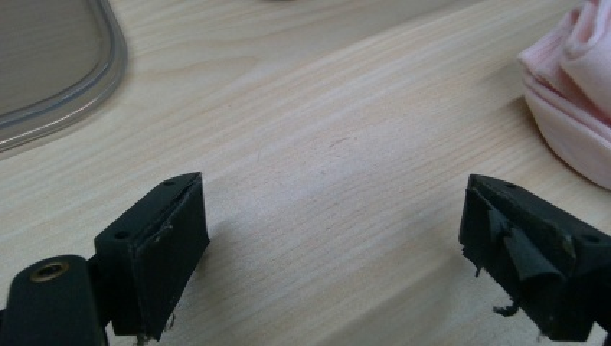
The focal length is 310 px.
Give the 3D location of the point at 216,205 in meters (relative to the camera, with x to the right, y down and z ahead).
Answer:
(-0.031, 0.011, 0.110)

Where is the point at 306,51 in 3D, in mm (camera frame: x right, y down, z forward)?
(0, -58, 150)

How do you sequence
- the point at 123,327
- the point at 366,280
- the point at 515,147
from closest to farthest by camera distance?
the point at 123,327, the point at 366,280, the point at 515,147

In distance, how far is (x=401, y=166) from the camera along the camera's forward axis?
11.9 cm

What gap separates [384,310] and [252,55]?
0.398 feet

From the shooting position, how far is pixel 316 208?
0.361 feet

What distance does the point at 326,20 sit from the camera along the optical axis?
0.161 meters

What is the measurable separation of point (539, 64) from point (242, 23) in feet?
0.432

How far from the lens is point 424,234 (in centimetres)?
10.6

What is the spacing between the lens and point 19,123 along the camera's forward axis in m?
0.121

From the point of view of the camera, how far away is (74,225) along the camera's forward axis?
10.6 cm

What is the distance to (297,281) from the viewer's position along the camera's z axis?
9.8cm

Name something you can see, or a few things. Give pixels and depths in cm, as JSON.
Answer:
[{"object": "cloth", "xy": [575, 92], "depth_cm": 11.0}]

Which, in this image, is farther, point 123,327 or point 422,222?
point 422,222

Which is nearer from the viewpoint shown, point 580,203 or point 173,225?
point 173,225

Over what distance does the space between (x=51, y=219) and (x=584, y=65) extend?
184 mm

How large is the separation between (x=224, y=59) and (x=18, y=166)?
0.091m

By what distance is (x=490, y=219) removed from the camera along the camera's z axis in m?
0.077
